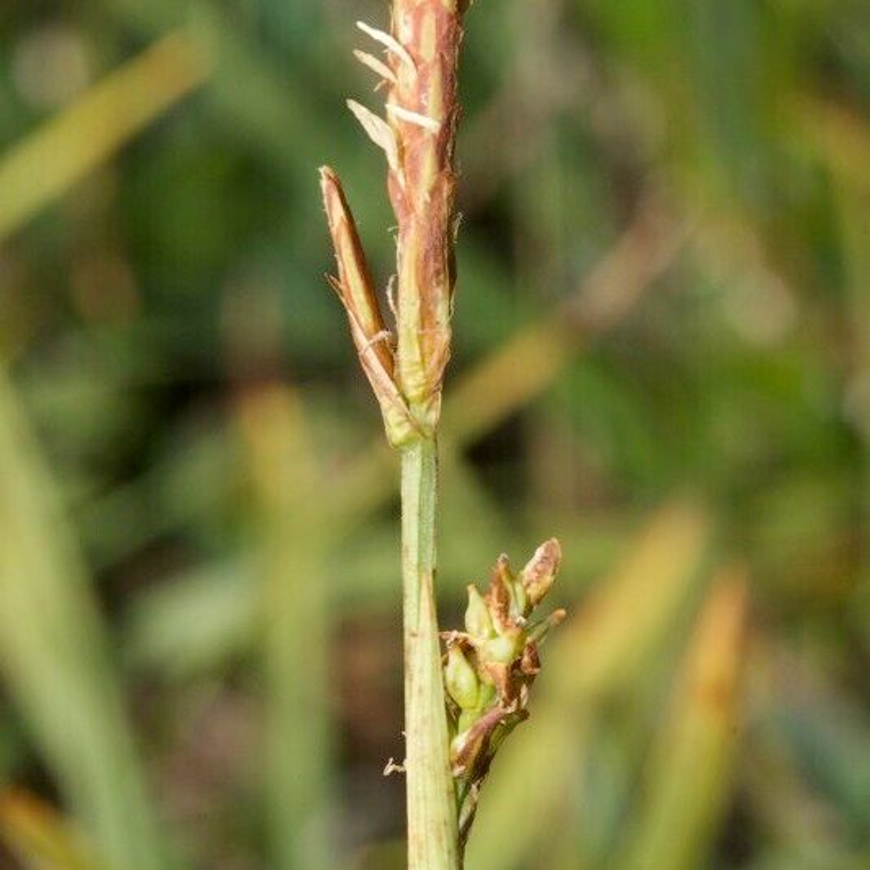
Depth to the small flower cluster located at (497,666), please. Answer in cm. approximately 12.3 centimeters
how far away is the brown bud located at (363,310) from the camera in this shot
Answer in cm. approximately 12.3 centimeters
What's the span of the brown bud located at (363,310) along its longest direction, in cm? approximately 1.5 centimeters
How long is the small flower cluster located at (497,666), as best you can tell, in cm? approximately 1.6 centimeters
